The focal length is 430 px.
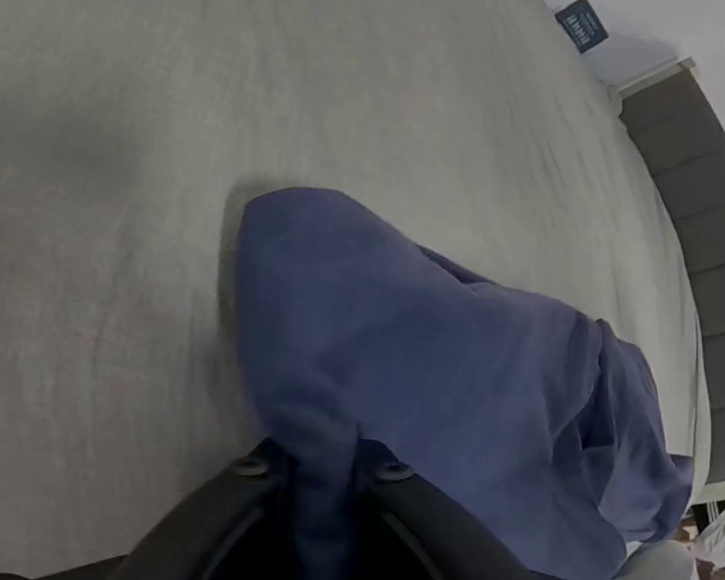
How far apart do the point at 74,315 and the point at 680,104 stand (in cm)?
143.7

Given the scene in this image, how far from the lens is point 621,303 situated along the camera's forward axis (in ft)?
1.407

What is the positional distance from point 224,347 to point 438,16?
275 millimetres

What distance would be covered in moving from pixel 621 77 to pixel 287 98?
4.867ft

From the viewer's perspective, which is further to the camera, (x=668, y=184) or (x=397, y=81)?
(x=668, y=184)

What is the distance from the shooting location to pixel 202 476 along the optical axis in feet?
0.310

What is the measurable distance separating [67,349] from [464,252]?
166mm

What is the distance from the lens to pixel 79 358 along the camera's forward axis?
0.260 feet

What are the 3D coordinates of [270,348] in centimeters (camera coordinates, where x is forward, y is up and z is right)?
(10.8, -1.5, -2.4)

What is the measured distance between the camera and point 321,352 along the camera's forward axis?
11.3cm

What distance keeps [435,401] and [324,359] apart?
43 millimetres

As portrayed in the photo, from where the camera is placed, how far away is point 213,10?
12.1 centimetres

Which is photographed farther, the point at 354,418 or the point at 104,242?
the point at 354,418

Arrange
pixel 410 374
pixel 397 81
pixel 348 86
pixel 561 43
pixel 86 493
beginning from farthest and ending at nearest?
pixel 561 43 → pixel 397 81 → pixel 348 86 → pixel 410 374 → pixel 86 493

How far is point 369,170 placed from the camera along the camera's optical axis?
6.31 inches

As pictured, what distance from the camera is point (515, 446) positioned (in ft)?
0.517

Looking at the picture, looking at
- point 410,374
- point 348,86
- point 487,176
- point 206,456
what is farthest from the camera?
point 487,176

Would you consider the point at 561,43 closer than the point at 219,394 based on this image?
No

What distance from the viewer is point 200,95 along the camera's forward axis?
113 millimetres

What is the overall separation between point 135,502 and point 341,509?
47mm

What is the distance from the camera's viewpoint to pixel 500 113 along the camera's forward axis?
288mm

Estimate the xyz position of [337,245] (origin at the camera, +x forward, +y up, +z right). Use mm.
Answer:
(122, 13, -7)

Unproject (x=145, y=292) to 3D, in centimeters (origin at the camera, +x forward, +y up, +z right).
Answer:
(9.3, -0.1, -5.1)
